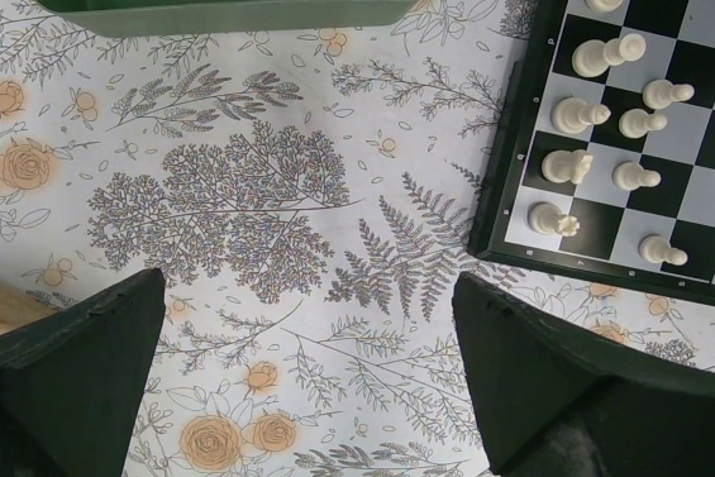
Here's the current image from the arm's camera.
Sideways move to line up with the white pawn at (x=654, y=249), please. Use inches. right by 7.7 in
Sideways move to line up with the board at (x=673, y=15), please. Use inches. right by 7.8 in
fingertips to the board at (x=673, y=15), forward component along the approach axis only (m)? approximately 0.174 m
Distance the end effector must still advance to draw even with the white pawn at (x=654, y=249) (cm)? approximately 8.4 cm
